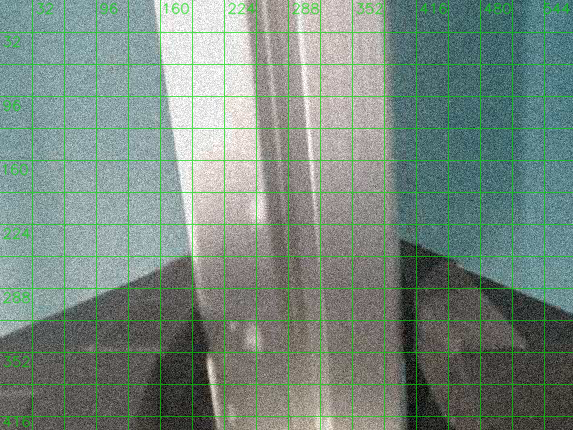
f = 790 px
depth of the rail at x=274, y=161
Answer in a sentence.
The rail at x=274, y=161 appears at a camera distance of 4.5 inches.
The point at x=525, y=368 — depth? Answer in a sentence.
The camera is separated from the point at x=525, y=368 by 3.3 inches.
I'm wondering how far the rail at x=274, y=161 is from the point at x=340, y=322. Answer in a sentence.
The straight-line distance between the point at x=340, y=322 and the rail at x=274, y=161 is 1.1 inches.
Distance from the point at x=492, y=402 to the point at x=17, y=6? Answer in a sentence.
distance from the point at x=17, y=6 to the point at x=492, y=402 is roughly 8.0 inches
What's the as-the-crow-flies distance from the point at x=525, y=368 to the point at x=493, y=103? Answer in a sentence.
The direct distance between the point at x=525, y=368 and the point at x=493, y=103 works out to 6.9 inches.
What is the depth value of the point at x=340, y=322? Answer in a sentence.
The range from the camera to the point at x=340, y=322 is 4.7 inches.
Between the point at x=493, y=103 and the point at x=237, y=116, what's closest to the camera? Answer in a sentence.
For the point at x=493, y=103 versus the point at x=237, y=116, closer to the camera is the point at x=237, y=116.
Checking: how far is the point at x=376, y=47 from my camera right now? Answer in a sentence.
The distance from the camera to the point at x=376, y=47 comes out to 4.3 inches.
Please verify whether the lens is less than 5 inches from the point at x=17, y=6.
no
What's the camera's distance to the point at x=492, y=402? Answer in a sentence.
Looking through the camera, the point at x=492, y=402 is about 3.3 inches away.
